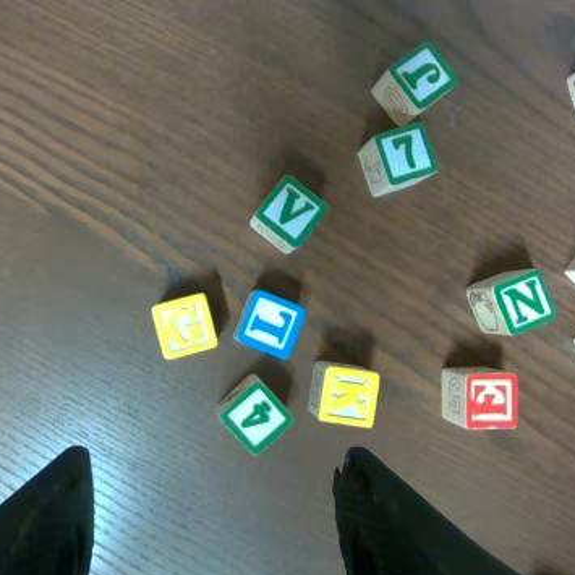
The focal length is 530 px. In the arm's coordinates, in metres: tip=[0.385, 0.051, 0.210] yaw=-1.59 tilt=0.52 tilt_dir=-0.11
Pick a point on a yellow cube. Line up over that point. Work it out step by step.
Yellow cube: at (187, 337)
Going straight down, the gripper lands at: (190, 370)
Gap right in the image ≈ -0.002 m
Gap up in the image ≈ 0.020 m
Image right, in the arm's axes = (cos(yaw), sin(yaw)) = (cos(-1.59), sin(-1.59)) = (-0.019, -1.000)
Image up, in the arm's axes = (-sin(yaw), cos(yaw)) = (1.000, -0.019)
Move = gap right × image right + gap up × image up = -0.002 × (-0.019, -1.000) + 0.020 × (1.000, -0.019) = (0.020, 0.002) m
Target = tip + move = (0.385, 0.051) + (0.020, 0.002) = (0.405, 0.053) m
Length of the move = √(0.020² + 0.002²) = 0.02010 m
Lined up to begin with (within 0.02 m)? 0.02010 ≥ 0.02, so no
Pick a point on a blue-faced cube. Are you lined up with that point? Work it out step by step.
Blue-faced cube: at (274, 316)
Going straight down, the gripper lands at: (190, 370)
Gap right in the image ≈ 0.045 m
Gap up in the image ≈ 0.032 m
Image right, in the arm's axes = (cos(yaw), sin(yaw)) = (cos(-1.59), sin(-1.59)) = (-0.019, -1.000)
Image up, in the arm's axes = (-sin(yaw), cos(yaw)) = (1.000, -0.019)
Move = gap right × image right + gap up × image up = 0.045 × (-0.019, -1.000) + 0.032 × (1.000, -0.019) = (0.031, -0.046) m
Target = tip + move = (0.385, 0.051) + (0.031, -0.046) = (0.416, 0.005) m
Length of the move = √(0.031² + (-0.046)²) = 0.055 m
Lined up (within 0.02 m)? 0.055 ≥ 0.02, so no
